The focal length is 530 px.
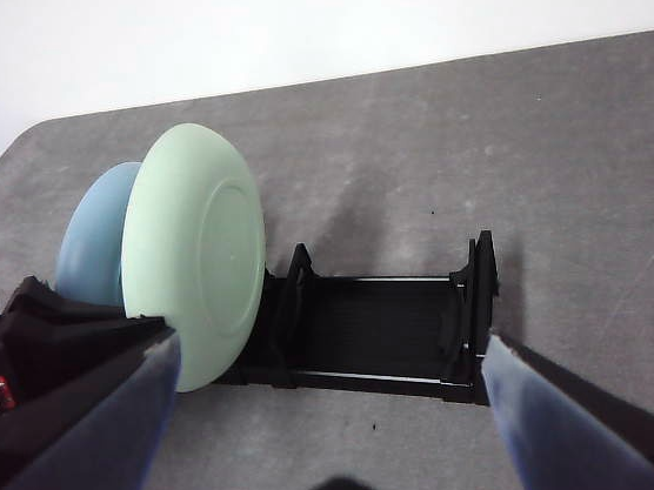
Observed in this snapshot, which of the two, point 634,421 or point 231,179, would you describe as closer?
point 634,421

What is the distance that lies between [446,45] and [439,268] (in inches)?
14.51

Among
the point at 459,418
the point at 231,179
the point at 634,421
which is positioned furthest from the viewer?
the point at 459,418

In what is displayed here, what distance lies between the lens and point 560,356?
431mm

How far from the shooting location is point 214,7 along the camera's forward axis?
2.495ft

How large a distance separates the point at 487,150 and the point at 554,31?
0.712 ft

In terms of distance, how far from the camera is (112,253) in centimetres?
42.3

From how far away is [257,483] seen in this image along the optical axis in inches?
17.33

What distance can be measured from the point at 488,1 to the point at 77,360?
63.3 centimetres

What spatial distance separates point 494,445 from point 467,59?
531mm

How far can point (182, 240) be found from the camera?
330 mm

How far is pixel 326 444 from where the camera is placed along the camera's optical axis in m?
0.444

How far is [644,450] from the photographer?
7.8 centimetres

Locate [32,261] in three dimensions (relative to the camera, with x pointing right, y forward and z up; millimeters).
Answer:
(-399, 728, -22)

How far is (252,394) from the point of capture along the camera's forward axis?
0.496 metres

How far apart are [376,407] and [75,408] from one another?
388mm

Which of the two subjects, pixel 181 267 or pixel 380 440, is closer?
pixel 181 267

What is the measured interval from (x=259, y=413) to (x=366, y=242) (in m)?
0.208

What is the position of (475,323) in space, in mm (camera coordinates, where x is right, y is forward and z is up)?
(109, 388, -58)

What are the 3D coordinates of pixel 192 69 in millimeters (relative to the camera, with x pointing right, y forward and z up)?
(-215, 852, 281)

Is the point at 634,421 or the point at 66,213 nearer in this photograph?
the point at 634,421

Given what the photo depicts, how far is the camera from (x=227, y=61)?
2.711ft

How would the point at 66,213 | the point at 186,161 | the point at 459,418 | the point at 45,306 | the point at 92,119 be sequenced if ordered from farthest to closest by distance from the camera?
the point at 92,119, the point at 66,213, the point at 459,418, the point at 186,161, the point at 45,306
